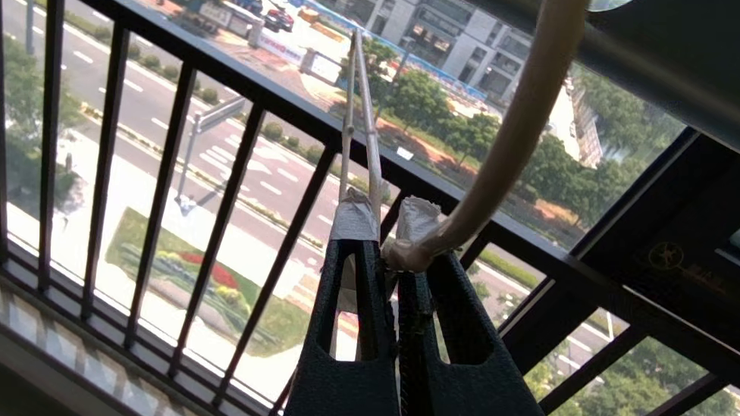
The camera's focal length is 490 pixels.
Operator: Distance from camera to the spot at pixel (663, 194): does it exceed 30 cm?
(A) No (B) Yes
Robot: (B) Yes
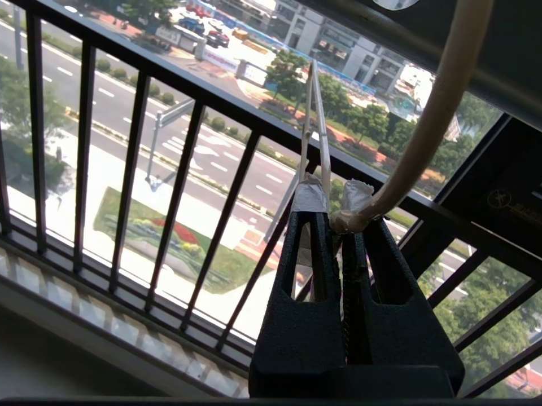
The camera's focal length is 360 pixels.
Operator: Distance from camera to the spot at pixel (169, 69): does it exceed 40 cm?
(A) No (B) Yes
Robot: (B) Yes
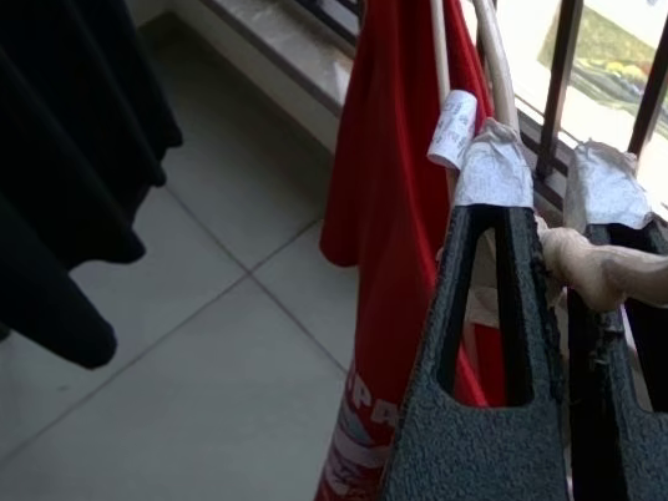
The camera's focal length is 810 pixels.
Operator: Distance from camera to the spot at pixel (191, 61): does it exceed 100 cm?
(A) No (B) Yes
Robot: (B) Yes
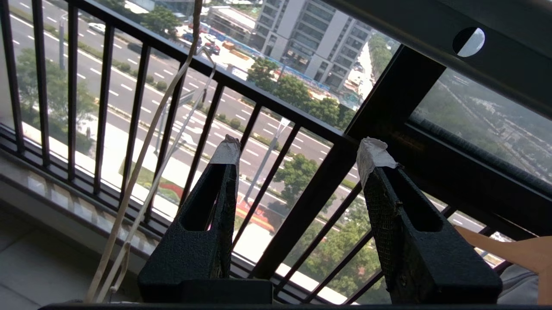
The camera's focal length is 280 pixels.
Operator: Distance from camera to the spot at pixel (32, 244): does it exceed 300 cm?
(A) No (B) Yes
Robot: (A) No
